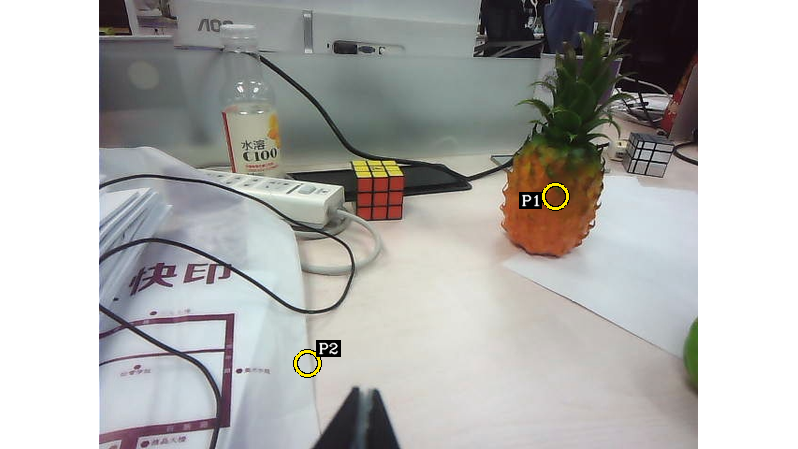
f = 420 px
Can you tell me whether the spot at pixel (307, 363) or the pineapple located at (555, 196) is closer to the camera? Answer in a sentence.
The spot at pixel (307, 363) is the nearer one.

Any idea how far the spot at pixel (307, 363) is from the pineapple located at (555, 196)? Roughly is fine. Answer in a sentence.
I get 28 centimeters.

